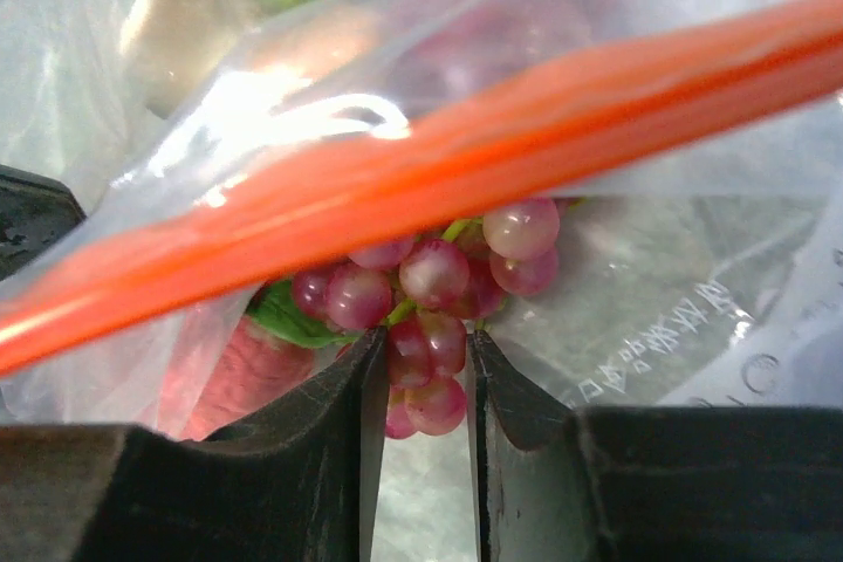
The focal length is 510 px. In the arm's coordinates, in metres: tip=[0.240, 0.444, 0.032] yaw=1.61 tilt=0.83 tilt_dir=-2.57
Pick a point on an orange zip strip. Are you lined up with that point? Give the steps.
Orange zip strip: at (626, 98)
Where the gripper would land if lowered straight down: (428, 342)
Offset right in the picture ≈ 0.054 m
Offset up in the picture ≈ 0.064 m
Picture right, in the arm's axes = (cos(yaw), sin(yaw)) = (cos(1.61), sin(1.61)) = (-0.039, 0.999)
Picture up, in the arm's axes = (-sin(yaw), cos(yaw)) = (-0.999, -0.039)
Move = offset right * picture right + offset up * picture up = 0.054 * (-0.039, 0.999) + 0.064 * (-0.999, -0.039) = (-0.066, 0.051) m
New position = tip + move = (0.240, 0.444) + (-0.066, 0.051) = (0.174, 0.495) m
Length of the move = sqrt((-0.066)^2 + 0.051^2) = 0.083 m
Lined up (within 0.02 m)? 0.083 >= 0.02, so no
